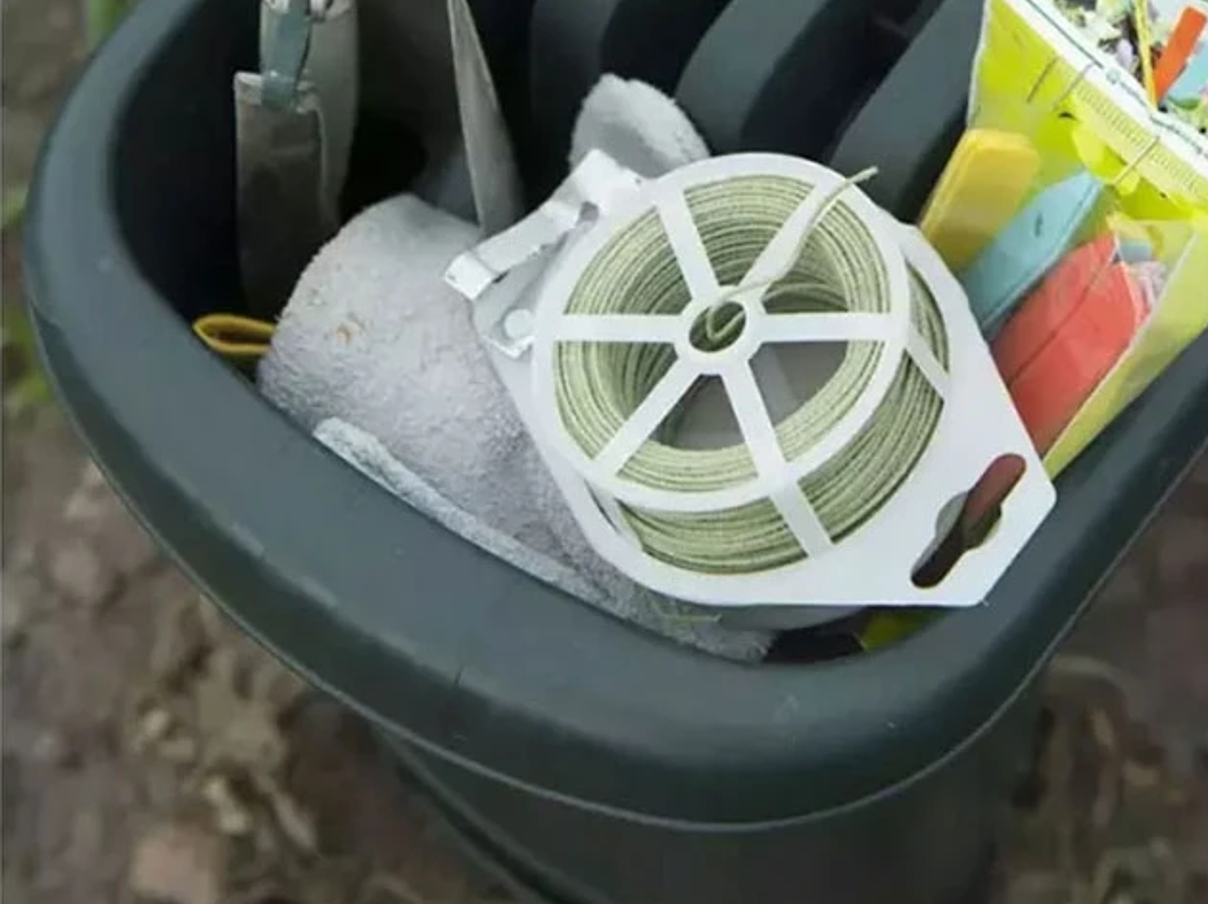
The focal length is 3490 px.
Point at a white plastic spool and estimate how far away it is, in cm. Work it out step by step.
Position in the image: (761, 333)
Endpoints: (484, 246), (1026, 540)
Apparent size = sqrt((1026 - 484)**2 + (540 - 246)**2) = 617 px
Actual size ~ 12.9 cm
Depth = focal length * actual size / apparent size = 3490 * 12.9 / 617 = 73.0 cm
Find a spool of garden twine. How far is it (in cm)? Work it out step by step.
Position in the image: (726, 329)
Endpoints: (673, 563), (815, 167)
Apparent size = sqrt((815 - 673)**2 + (563 - 167)**2) = 421 px
Actual size ~ 8.8 cm
Depth = focal length * actual size / apparent size = 3490 * 8.8 / 421 = 73.0 cm
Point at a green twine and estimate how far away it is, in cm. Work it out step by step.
Position in the image: (801, 290)
Endpoints: (698, 187), (797, 559)
Apparent size = sqrt((797 - 698)**2 + (559 - 187)**2) = 385 px
Actual size ~ 8.1 cm
Depth = focal length * actual size / apparent size = 3490 * 8.1 / 385 = 73.4 cm
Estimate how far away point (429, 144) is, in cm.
84.8
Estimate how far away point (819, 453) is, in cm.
71.5
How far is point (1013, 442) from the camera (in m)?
0.737
